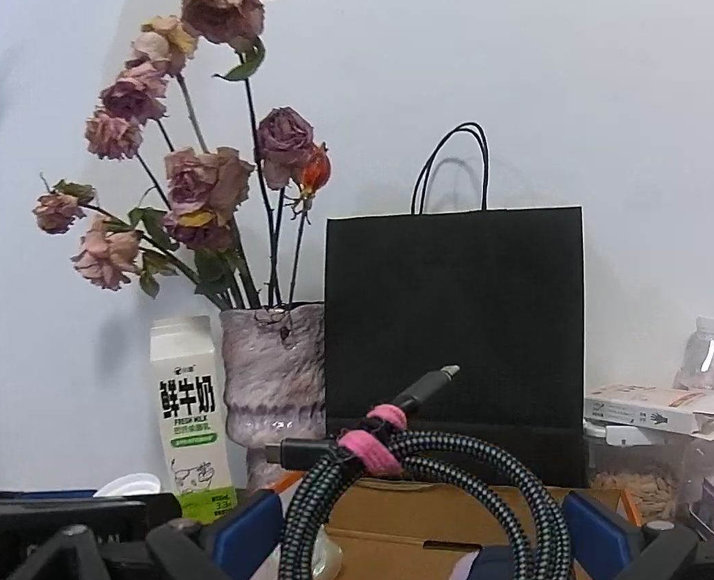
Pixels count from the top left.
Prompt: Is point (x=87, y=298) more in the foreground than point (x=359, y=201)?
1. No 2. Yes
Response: 1

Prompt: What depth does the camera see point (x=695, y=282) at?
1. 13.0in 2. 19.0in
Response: 2

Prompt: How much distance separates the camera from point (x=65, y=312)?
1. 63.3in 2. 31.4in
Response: 2

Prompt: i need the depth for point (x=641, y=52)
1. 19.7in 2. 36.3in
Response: 1

